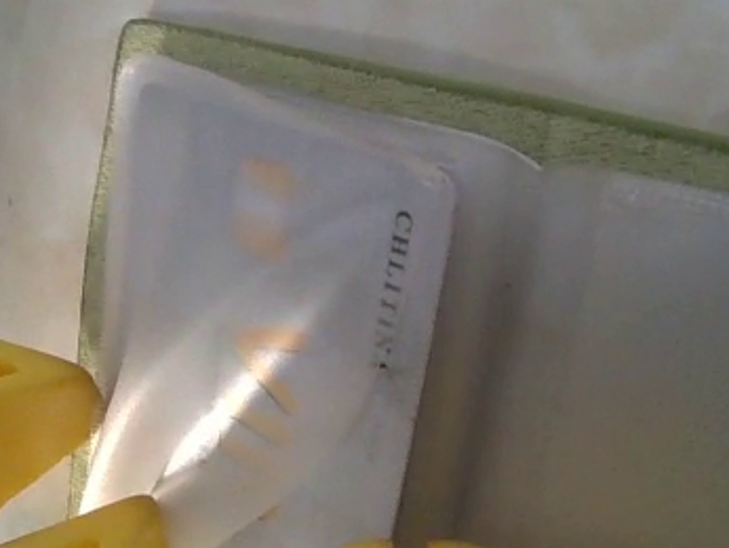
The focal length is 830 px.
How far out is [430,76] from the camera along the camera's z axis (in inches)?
3.89

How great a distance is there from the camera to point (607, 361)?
3.37 inches

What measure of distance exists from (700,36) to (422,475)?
5.7cm

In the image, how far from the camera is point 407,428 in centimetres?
9.6

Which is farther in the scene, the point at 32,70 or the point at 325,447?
the point at 32,70

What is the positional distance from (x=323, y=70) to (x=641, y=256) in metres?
0.048

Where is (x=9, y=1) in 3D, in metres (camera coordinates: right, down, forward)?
(-0.063, -0.049, 0.151)

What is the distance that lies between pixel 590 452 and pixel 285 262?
0.043 metres

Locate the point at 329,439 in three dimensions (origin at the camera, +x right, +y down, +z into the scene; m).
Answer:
(-0.004, 0.020, 0.102)

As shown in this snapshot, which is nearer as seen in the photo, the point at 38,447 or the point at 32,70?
the point at 38,447

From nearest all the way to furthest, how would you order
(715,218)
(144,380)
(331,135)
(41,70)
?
(715,218) → (331,135) → (144,380) → (41,70)

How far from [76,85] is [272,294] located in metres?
0.061

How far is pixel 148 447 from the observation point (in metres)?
0.124

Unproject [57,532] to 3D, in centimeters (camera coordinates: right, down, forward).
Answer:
(-3.7, 3.1, 10.3)

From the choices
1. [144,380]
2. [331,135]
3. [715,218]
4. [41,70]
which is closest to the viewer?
[715,218]

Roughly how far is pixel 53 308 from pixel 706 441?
0.371 feet

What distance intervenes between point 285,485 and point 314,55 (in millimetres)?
56

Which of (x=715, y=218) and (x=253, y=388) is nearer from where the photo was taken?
(x=715, y=218)

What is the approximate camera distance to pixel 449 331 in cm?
9.5

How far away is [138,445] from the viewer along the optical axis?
125 millimetres

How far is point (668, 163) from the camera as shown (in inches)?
3.20

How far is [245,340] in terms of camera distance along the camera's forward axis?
10.9 cm

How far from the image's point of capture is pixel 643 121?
8.4cm
